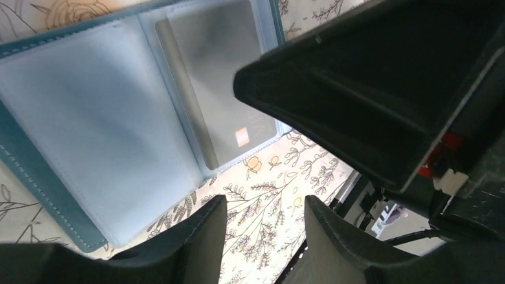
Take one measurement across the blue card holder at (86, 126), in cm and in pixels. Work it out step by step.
Actual span ≈ 10.9 cm
Opposite edges: (112, 14), (168, 209)
Span in pixels = √((168 - 112)² + (209 - 14)²) = 203 px
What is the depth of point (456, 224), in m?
0.245
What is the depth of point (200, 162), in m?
0.184
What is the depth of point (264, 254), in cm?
26.1
